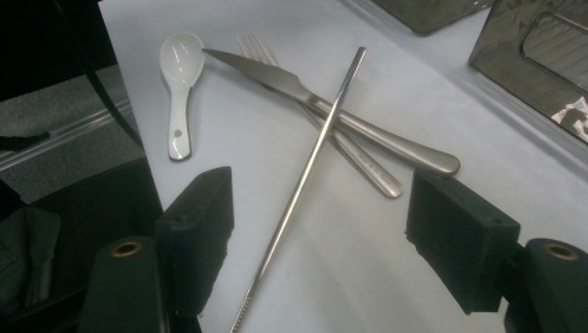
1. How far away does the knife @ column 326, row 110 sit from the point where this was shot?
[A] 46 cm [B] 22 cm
[B] 22 cm
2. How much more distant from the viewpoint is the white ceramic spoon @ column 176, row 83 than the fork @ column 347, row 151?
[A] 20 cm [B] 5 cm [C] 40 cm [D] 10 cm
[B] 5 cm
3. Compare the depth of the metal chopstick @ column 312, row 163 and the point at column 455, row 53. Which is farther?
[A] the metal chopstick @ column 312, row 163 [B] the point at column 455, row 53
[B] the point at column 455, row 53
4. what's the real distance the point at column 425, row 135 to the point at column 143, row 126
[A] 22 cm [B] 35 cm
[A] 22 cm
